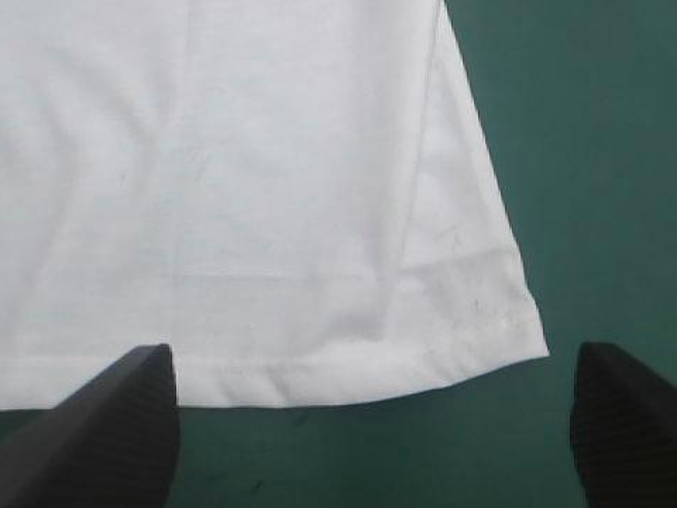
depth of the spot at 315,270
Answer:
The camera is 0.311 m from the spot at 315,270.
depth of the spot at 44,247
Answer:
The camera is 0.309 m from the spot at 44,247.
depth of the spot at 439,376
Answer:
The camera is 0.307 m from the spot at 439,376.
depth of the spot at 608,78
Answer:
The camera is 0.313 m from the spot at 608,78.
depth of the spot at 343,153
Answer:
The camera is 0.314 m from the spot at 343,153.
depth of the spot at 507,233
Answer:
The camera is 0.310 m from the spot at 507,233.
